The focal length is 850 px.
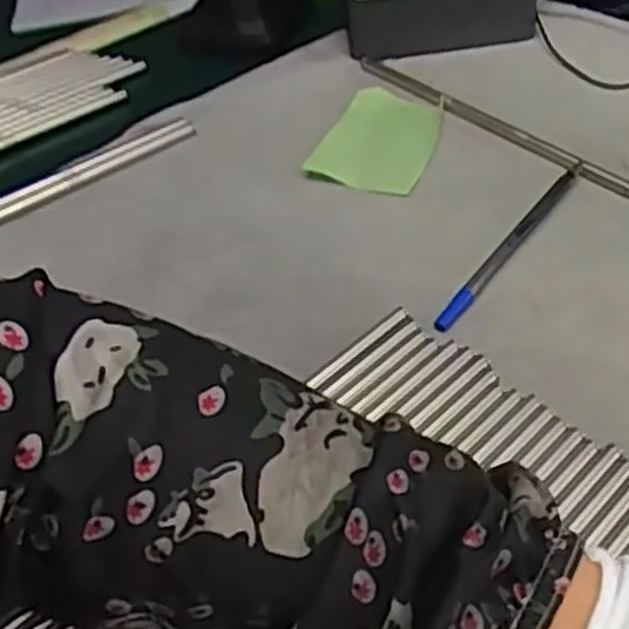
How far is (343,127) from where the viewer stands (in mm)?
528

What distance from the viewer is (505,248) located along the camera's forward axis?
42.4 centimetres

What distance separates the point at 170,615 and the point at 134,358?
7.3cm

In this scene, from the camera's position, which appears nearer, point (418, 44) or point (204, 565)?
point (204, 565)

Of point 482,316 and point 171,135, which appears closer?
point 482,316

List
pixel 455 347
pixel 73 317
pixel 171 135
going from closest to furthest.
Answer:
pixel 73 317
pixel 455 347
pixel 171 135

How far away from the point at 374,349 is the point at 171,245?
14.9 centimetres

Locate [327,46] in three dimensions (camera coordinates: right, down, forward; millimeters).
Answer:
(12, -193, 616)

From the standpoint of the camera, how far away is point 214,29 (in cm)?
65.3

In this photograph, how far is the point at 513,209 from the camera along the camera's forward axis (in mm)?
437

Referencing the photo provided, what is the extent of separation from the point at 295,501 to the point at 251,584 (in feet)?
0.080

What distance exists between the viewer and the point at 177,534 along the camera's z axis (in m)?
0.224

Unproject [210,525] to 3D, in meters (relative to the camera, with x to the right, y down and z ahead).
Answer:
(-0.025, 0.054, 0.223)

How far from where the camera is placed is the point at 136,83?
24.41 inches

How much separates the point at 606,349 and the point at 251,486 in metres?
0.210

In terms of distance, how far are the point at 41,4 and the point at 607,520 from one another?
697 mm

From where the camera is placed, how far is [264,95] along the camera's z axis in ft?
1.867

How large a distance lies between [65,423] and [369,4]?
0.436 metres

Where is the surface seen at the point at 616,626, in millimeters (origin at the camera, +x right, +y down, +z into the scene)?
(84, 86, 225)

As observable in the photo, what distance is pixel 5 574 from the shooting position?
0.766ft

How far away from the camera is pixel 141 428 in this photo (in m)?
0.225

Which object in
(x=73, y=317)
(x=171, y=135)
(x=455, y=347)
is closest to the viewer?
(x=73, y=317)

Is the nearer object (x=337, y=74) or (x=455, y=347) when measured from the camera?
(x=455, y=347)
